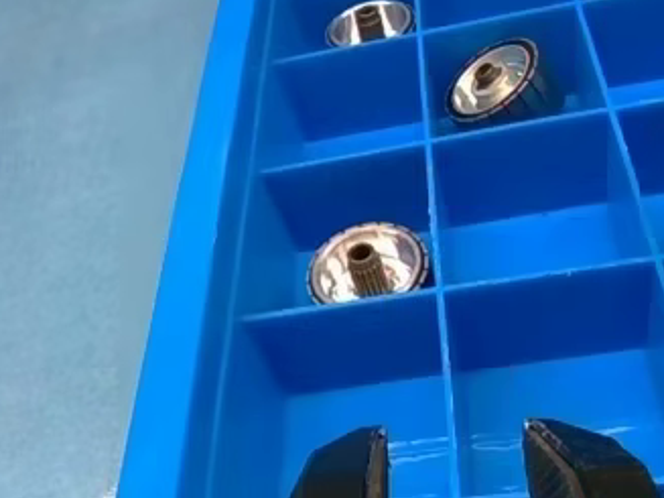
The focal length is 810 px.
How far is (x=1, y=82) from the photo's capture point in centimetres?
38.1

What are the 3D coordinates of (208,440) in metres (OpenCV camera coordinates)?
(-0.025, 0.038, 0.160)

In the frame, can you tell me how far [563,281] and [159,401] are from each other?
9.4cm

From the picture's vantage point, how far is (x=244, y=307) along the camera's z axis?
7.66 inches

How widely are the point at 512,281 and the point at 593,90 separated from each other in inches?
3.19

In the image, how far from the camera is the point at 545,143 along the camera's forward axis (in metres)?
0.222

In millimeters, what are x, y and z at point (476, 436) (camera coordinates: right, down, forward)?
(36, 46, 194)

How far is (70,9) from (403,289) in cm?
27.9

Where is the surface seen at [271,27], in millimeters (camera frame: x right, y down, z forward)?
(-19, -71, 271)

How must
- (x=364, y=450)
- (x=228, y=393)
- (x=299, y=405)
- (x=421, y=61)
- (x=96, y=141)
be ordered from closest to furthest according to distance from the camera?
(x=364, y=450), (x=228, y=393), (x=299, y=405), (x=421, y=61), (x=96, y=141)

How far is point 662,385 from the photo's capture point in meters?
0.180

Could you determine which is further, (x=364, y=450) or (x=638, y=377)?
(x=638, y=377)

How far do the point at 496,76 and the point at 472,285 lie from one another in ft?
0.291

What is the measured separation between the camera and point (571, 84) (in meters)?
0.261

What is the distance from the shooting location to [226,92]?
22.9 centimetres

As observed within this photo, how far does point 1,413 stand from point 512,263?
0.160 metres

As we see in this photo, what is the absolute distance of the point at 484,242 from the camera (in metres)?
0.236

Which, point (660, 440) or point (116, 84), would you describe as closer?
point (660, 440)

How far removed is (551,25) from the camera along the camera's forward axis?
0.255m

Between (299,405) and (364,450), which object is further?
(299,405)

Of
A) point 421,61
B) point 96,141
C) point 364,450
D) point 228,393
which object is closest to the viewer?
point 364,450

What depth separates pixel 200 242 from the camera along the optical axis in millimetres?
188

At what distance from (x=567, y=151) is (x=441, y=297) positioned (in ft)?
0.218
